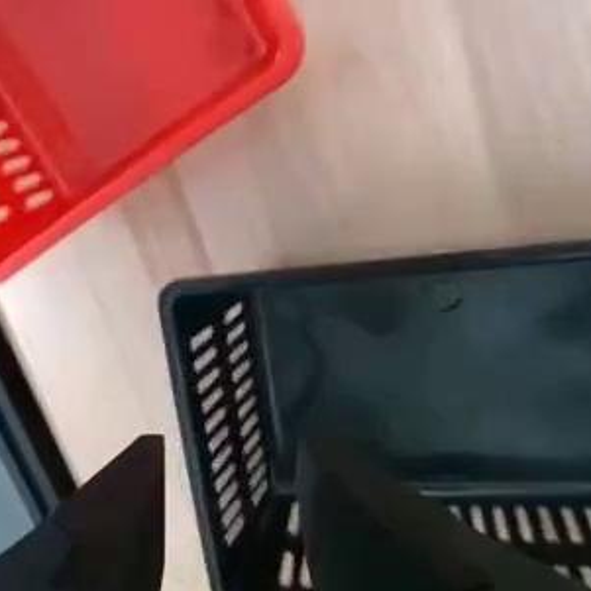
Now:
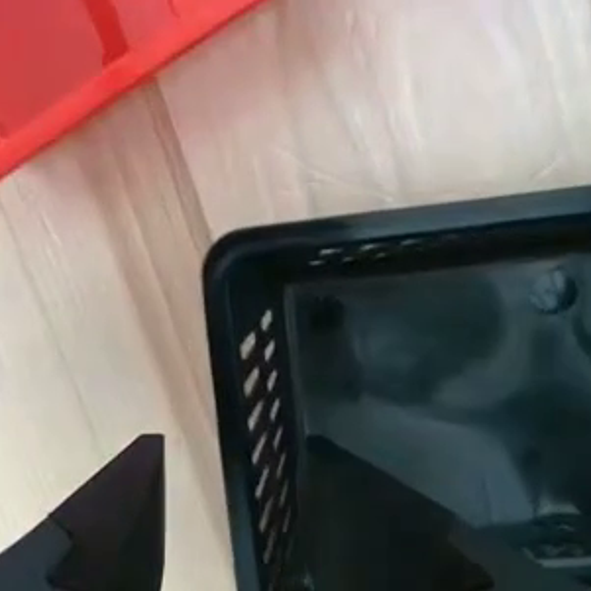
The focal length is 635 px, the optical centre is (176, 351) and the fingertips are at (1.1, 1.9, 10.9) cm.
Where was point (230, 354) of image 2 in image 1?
[180, 359]
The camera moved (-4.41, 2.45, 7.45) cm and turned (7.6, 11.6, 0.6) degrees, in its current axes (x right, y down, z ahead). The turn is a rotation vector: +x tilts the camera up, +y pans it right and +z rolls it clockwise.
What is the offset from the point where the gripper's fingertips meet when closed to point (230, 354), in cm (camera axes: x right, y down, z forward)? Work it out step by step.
In image 1: (180, 359)
Lens distortion: small
With the camera's turn undone = (180, 359) rotated by (-7.6, -11.6, -0.6) degrees = (50, 446)
Shift in x = 50 - 230 = -180 px
Pixels from centre = 50 - 176 = -126 px
Depth = (focal length × move right - pixels from centre × move ahead) / shift = (635 × (-4.41) - (-126) × 7.45) / (-180) = (-2800.35 - (-938.7)) / (-180) = -1861.65 / (-180) = 10.3 cm
Right of the camera = (x - centre x) × depth / focal length = (230 - 176) × 10.3 / 635 = 0.9 cm
Down from the camera = (y - centre y) × depth / focal length = (354 - 351) × 10.3 / 635 = 0.0 cm
Offset = (right, down, depth) - fingertips = (0.9, 0.0, 10.3) - (1.1, 1.9, 10.9) = (-0.2, -1.9, -0.6) cm
Between the fingers? no
